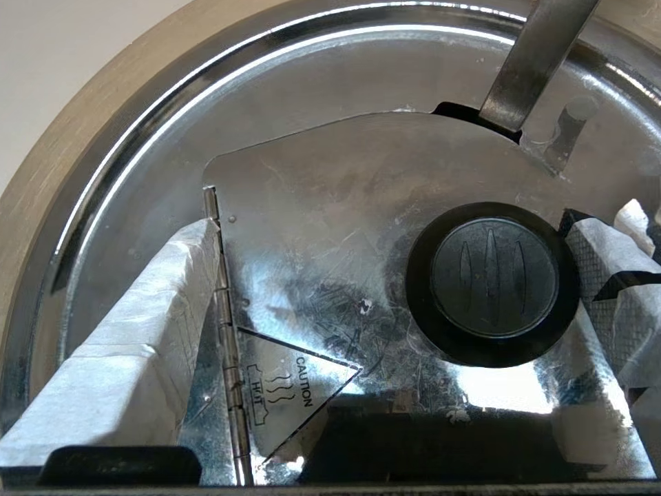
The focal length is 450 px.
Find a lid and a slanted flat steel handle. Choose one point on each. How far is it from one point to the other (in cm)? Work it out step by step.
Lid: at (338, 227), depth ≈ 13.7 cm
Slanted flat steel handle: at (531, 62), depth ≈ 13.0 cm
Gap in the image plane ≈ 7.5 cm
Depth gap = 13.7 − 13.0 = 0.7 cm
Distance = √(gap in the image plane² + depth gap²) = √(7.5² + 0.7²) = 7.5 cm
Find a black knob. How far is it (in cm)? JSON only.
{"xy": [492, 283], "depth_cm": 11.0}
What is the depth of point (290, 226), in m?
0.141
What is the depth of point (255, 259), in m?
0.137
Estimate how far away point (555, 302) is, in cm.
10.4
